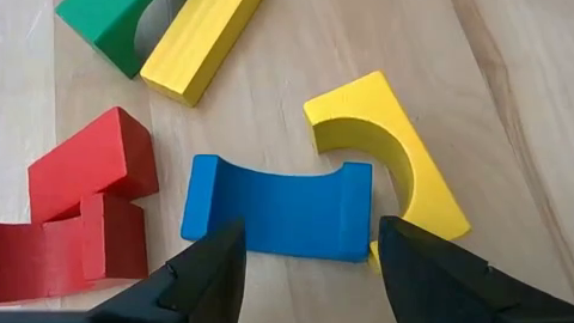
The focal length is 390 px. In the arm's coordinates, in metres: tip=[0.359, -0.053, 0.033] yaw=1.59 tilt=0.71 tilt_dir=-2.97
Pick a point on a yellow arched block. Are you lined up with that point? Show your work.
Yellow arched block: pixel (388, 158)
Where the gripper would land if it went straight down: (316, 253)
Error right in the picture ≈ 0.027 m
Error up in the picture ≈ 0.033 m
Picture right, in the arm's axes = (cos(yaw), sin(yaw)) = (cos(1.59), sin(1.59)) = (-0.019, 1.000)
Picture up, in the arm's axes = (-sin(yaw), cos(yaw)) = (-1.000, -0.019)
Move = error right × picture right + error up × picture up = 0.027 × (-0.019, 1.000) + 0.033 × (-1.000, -0.019) = (-0.034, 0.026) m
Target = tip + move = (0.359, -0.053) + (-0.034, 0.026) = (0.325, -0.027) m
Length of the move = √((-0.034)² + 0.026²) = 0.043 m
Lined up (within 0.02 m)? 0.043 ≥ 0.02, so no
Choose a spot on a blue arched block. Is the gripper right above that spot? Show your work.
Blue arched block: pixel (276, 207)
Where the gripper would land if it went straight down: (316, 253)
Error right in the picture ≈ -0.014 m
Error up in the picture ≈ 0.016 m
Picture right, in the arm's axes = (cos(yaw), sin(yaw)) = (cos(1.59), sin(1.59)) = (-0.019, 1.000)
Picture up, in the arm's axes = (-sin(yaw), cos(yaw)) = (-1.000, -0.019)
Move = error right × picture right + error up × picture up = -0.014 × (-0.019, 1.000) + 0.016 × (-1.000, -0.019) = (-0.016, -0.014) m
Target = tip + move = (0.359, -0.053) + (-0.016, -0.014) = (0.343, -0.067) m
Length of the move = √((-0.016)² + (-0.014)²) = 0.021 m
Lined up (within 0.02 m)? 0.021 ≥ 0.02, so no
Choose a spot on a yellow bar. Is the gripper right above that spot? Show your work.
Yellow bar: pixel (205, 26)
Where the gripper would land if it went straight down: (316, 253)
Error right in the picture ≈ -0.044 m
Error up in the picture ≈ 0.096 m
Picture right, in the arm's axes = (cos(yaw), sin(yaw)) = (cos(1.59), sin(1.59)) = (-0.019, 1.000)
Picture up, in the arm's axes = (-sin(yaw), cos(yaw)) = (-1.000, -0.019)
Move = error right × picture right + error up × picture up = -0.044 × (-0.019, 1.000) + 0.096 × (-1.000, -0.019) = (-0.095, -0.046) m
Target = tip + move = (0.359, -0.053) + (-0.095, -0.046) = (0.264, -0.099) m
Length of the move = √((-0.095)² + (-0.046)²) = 0.106 m
Lined up (within 0.02 m)? 0.106 ≥ 0.02, so no
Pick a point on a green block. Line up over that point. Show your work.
Green block: pixel (124, 1)
Where the gripper would land if it went straight down: (316, 253)
Error right in the picture ≈ -0.074 m
Error up in the picture ≈ 0.099 m
Picture right, in the arm's axes = (cos(yaw), sin(yaw)) = (cos(1.59), sin(1.59)) = (-0.019, 1.000)
Picture up, in the arm's axes = (-sin(yaw), cos(yaw)) = (-1.000, -0.019)
Move = error right × picture right + error up × picture up = -0.074 × (-0.019, 1.000) + 0.099 × (-1.000, -0.019) = (-0.098, -0.076) m
Target = tip + move = (0.359, -0.053) + (-0.098, -0.076) = (0.261, -0.129) m
Length of the move = √((-0.098)² + (-0.076)²) = 0.124 m
Already lined up (within 0.02 m)? 0.124 ≥ 0.02, so no
